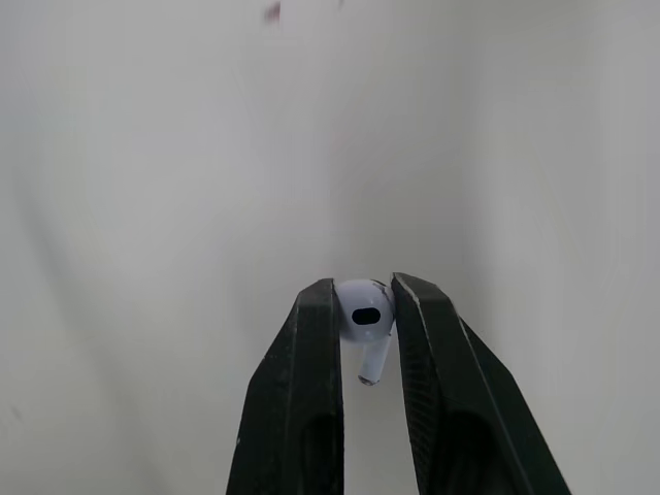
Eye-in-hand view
Input: Verify: the spot at pixel 426,363 has smaller depth from the camera than the spot at pixel 485,177.
Output: Yes
Input: When you look at this photo, can you tell me which of the two, the spot at pixel 501,378 or the spot at pixel 499,307, is positioned farther away from the camera that took it?
Output: The spot at pixel 499,307
Input: Would you say the spot at pixel 451,336 or the spot at pixel 475,234 is farther from the camera?
Output: The spot at pixel 475,234
Input: Tell me the distance from the camera to the spot at pixel 246,432. In m, please.
Output: 0.061 meters
